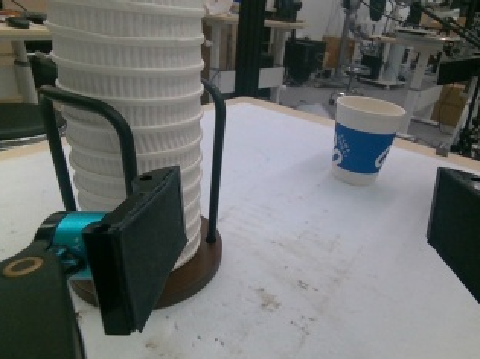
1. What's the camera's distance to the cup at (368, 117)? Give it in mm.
354 millimetres from the camera.
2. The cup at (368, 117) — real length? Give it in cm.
It measures roughly 11.0 centimetres.
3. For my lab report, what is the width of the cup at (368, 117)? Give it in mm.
roughly 64 millimetres
